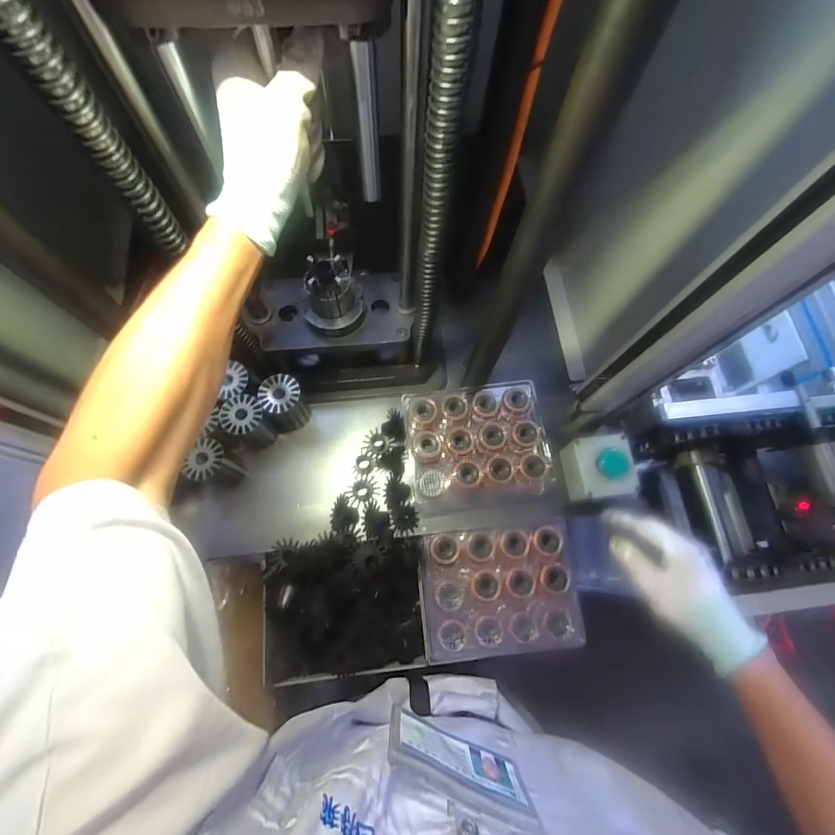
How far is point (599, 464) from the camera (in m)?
0.533
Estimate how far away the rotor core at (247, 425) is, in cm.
56.6
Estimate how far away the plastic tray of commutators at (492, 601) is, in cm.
54.0
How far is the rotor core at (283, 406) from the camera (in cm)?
57.6
